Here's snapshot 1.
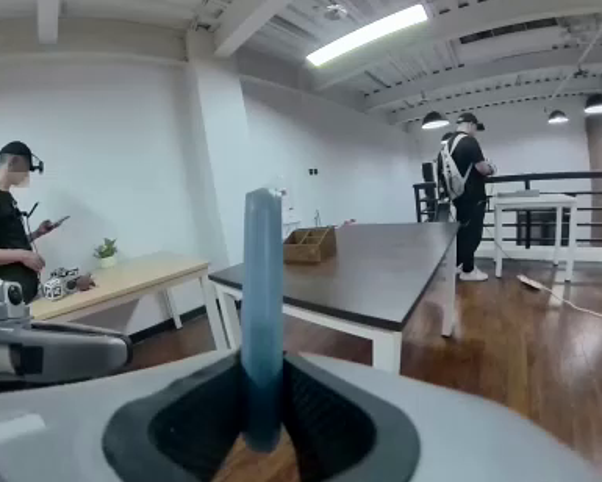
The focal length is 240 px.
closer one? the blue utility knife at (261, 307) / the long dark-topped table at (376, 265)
The blue utility knife
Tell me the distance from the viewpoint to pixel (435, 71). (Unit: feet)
10.8 feet
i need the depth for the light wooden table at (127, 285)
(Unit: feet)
3.0 feet
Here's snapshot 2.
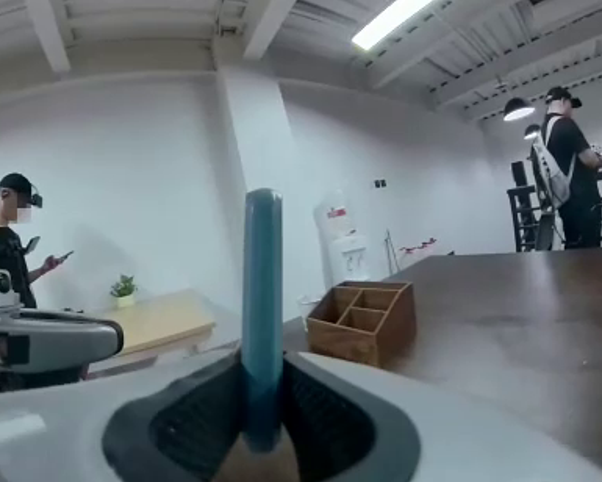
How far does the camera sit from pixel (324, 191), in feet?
7.4 feet
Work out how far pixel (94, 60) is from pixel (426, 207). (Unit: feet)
12.9 feet
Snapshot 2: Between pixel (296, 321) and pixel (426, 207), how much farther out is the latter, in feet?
7.8 feet
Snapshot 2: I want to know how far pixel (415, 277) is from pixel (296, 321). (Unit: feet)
1.6 feet
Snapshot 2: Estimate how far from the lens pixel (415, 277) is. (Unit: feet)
2.9 feet
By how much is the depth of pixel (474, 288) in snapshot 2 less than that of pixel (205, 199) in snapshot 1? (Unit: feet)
4.8 feet
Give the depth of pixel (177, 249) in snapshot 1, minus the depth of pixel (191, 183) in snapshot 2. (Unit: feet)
1.0 feet
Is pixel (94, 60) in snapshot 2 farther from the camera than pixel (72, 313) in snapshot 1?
Yes
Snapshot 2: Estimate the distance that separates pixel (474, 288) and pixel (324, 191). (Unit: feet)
5.8 feet
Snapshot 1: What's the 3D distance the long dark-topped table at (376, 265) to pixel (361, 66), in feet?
9.8 feet
